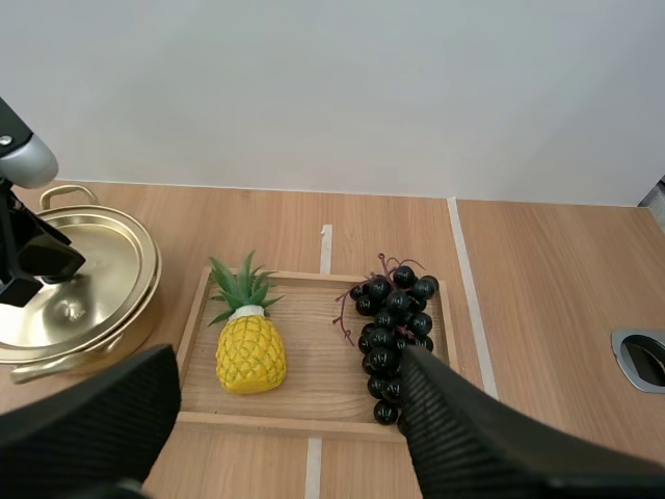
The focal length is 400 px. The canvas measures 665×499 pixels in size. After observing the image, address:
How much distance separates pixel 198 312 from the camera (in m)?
0.40

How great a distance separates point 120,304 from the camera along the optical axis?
13.68 inches

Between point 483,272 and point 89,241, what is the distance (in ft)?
1.37

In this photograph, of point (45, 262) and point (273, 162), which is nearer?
point (45, 262)

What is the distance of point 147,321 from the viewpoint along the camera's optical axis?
37.9cm

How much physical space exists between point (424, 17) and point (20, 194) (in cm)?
53.6

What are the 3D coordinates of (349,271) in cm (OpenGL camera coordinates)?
(1.4, -2.1, -46.1)

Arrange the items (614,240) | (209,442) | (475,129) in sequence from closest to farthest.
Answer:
(209,442)
(475,129)
(614,240)

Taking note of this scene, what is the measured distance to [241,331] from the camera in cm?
34.1

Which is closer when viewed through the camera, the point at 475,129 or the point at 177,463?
the point at 177,463

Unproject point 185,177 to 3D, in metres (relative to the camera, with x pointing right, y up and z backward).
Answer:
(-0.201, 0.101, -0.531)

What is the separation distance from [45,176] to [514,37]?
0.41 meters

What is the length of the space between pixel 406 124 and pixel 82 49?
34.3 cm

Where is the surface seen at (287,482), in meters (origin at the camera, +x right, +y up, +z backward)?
(-0.041, -0.189, -0.329)

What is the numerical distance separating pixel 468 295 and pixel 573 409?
0.473ft

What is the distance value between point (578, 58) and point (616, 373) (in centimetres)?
31.2

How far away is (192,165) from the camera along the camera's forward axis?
0.51 m

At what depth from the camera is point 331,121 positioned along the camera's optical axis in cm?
45.6

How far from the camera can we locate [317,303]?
426 mm

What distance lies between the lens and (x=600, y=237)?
0.50 meters

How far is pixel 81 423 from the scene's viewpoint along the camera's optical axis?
0.07 m

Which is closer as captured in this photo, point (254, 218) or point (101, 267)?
point (101, 267)

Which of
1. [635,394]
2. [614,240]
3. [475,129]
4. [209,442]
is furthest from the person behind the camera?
[614,240]
